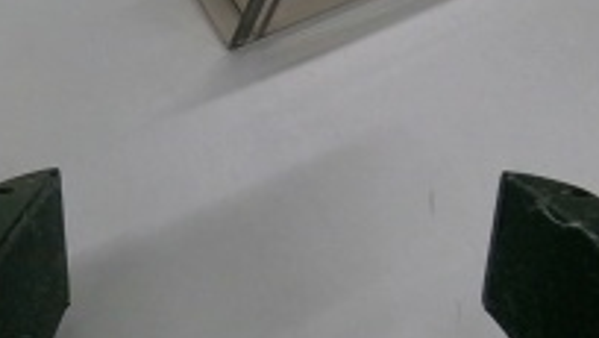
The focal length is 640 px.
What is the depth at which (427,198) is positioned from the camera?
0.142 meters

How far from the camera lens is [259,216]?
0.129 meters

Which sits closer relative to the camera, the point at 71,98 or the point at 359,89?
the point at 71,98

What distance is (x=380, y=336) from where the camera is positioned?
0.127 metres

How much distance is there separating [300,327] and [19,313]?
6.2 cm

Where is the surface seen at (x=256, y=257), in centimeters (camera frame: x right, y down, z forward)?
(-0.9, 1.8, 12.6)

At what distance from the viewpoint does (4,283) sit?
6.8cm

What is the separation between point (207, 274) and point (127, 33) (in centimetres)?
5.5

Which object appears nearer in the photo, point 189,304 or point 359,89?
point 189,304

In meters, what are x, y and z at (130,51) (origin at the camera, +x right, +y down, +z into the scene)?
(-0.036, -0.025, 0.135)

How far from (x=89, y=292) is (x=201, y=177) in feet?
0.105

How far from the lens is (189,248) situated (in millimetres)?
122

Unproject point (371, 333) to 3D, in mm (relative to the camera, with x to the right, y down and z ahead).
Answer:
(14, 32, 127)

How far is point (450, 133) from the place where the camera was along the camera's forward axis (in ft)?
0.493

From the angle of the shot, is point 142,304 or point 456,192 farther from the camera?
point 456,192

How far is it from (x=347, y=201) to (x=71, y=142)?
58mm

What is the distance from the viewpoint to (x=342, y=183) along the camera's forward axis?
5.40 inches

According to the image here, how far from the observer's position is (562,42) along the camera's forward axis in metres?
0.170

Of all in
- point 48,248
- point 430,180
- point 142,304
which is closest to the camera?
point 48,248

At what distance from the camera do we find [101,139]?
0.412 feet

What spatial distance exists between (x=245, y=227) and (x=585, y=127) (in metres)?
0.088

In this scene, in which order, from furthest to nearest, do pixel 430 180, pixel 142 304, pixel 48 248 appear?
pixel 430 180
pixel 142 304
pixel 48 248

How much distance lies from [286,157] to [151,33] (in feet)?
0.131
